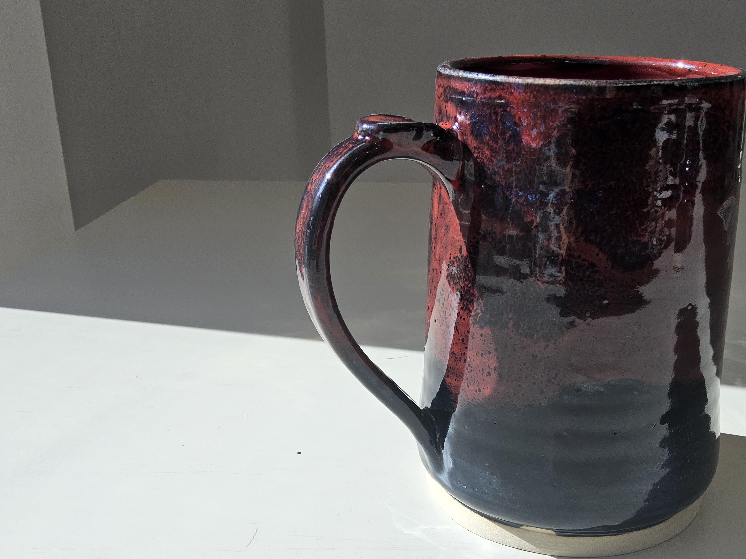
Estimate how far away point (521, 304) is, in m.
0.16
